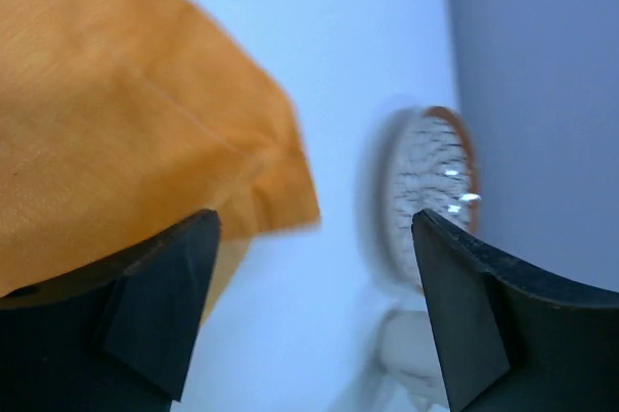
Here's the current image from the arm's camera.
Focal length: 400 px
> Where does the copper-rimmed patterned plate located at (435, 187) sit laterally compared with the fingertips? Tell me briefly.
For the copper-rimmed patterned plate located at (435, 187): 5 inches right.
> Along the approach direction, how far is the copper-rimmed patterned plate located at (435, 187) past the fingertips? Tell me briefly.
Close to 7 inches.
